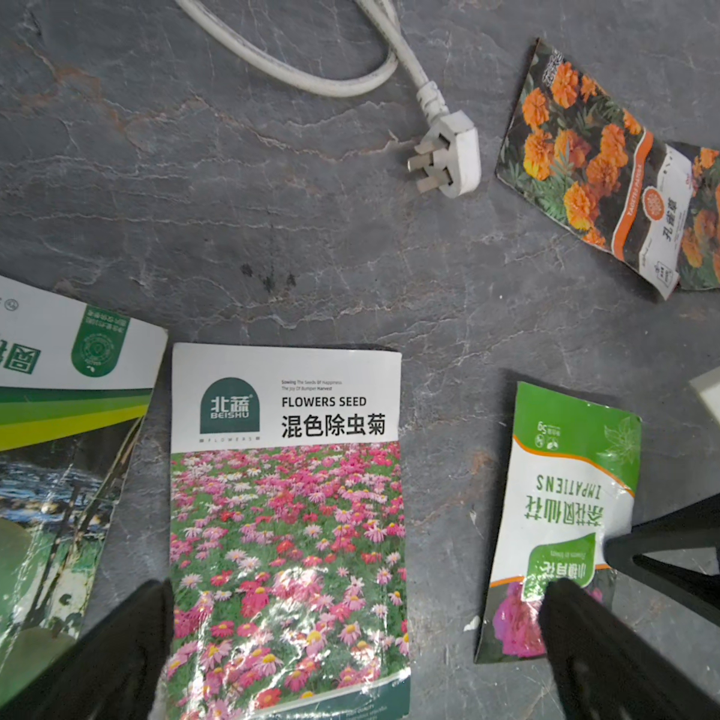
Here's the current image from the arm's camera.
(1) If a robot wrongly reported which side of the pink-field packet @ (288, 568) the leafy packet @ (572, 471) is on, what did it report, right or left?
Solution: left
(2) Suppose a robot labels objects in order along a horizontal pass, and the pink-field packet @ (288, 568) gets a later label than the leafy packet @ (572, 471). Did it start at the left or right?
Solution: right
